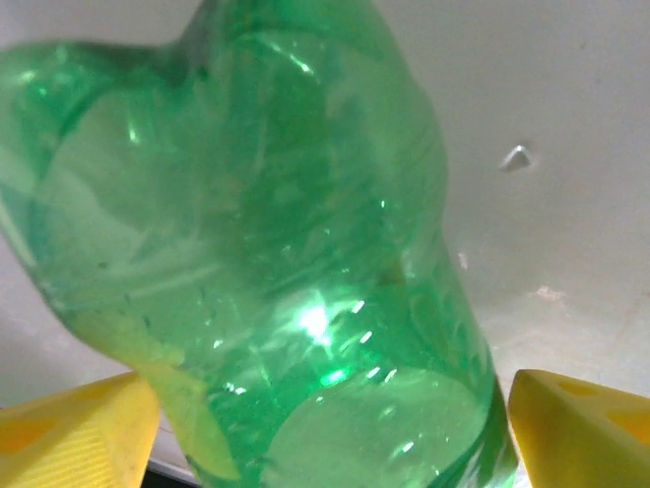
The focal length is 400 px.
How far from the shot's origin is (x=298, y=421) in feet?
0.286

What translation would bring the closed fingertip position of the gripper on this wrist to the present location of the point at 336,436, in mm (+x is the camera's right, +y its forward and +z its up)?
(1, -4, -8)

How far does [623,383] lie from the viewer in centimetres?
11.1

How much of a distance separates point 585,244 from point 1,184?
0.137m

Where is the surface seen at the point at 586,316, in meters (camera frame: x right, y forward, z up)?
(0.067, 0.102, -0.019)

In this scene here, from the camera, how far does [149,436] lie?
9.0 centimetres

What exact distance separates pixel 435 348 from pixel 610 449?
36 mm

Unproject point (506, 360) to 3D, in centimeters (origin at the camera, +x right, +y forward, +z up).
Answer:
(5.2, 11.3, -3.3)

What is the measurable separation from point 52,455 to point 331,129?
0.072 meters

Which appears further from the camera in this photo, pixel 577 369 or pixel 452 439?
pixel 577 369

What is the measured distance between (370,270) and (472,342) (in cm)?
3.6

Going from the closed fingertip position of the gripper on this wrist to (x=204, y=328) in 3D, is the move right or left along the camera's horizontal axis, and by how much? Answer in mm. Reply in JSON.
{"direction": "left", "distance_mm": 27}

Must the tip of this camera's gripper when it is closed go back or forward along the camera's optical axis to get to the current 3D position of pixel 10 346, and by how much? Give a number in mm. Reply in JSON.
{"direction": "forward", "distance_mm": 50}

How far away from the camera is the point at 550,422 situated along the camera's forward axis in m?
0.077

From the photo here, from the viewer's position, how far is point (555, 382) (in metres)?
0.082

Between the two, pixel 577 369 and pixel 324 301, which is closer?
pixel 324 301

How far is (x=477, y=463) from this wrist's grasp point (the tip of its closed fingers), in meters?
0.039

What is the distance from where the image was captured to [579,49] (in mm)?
74

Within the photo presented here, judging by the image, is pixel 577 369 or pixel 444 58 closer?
pixel 444 58

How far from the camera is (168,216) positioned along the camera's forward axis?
0.277 ft

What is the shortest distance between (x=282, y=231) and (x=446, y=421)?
0.185 ft

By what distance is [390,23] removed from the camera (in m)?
0.077

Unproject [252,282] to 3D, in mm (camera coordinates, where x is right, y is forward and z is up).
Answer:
(-15, 84, -8)

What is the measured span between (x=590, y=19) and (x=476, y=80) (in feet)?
0.069

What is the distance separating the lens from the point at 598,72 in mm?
75
